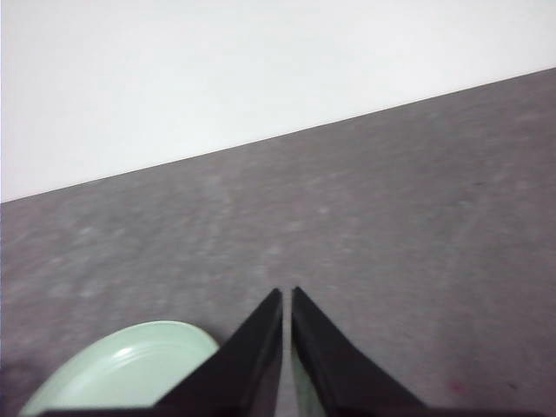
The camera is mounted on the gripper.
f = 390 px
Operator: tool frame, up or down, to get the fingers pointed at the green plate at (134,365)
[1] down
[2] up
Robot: [1] down
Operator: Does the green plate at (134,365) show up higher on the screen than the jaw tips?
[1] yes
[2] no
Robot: [2] no
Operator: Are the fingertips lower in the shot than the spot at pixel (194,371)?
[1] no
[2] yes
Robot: [1] no
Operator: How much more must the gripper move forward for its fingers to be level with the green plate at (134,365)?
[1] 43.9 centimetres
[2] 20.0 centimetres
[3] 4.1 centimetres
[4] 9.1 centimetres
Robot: [2] 20.0 centimetres
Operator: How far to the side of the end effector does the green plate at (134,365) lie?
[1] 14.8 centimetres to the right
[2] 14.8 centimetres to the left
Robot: [2] 14.8 centimetres to the left
